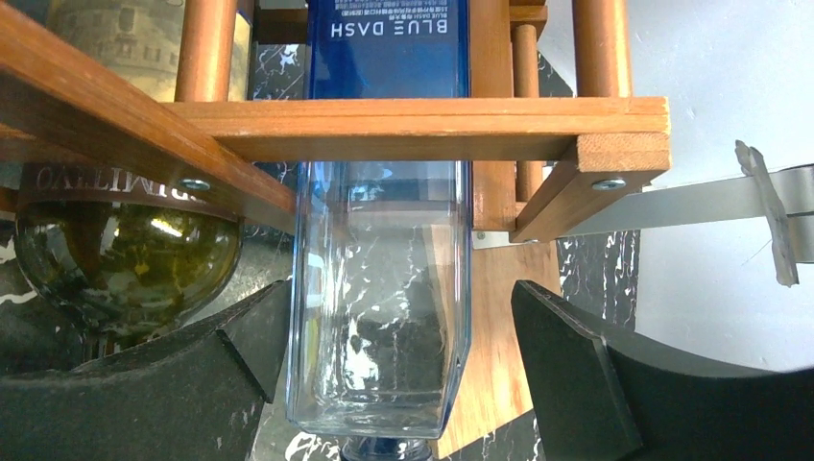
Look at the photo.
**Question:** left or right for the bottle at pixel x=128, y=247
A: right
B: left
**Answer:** B

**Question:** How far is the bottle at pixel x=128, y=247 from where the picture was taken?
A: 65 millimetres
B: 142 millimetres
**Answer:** B

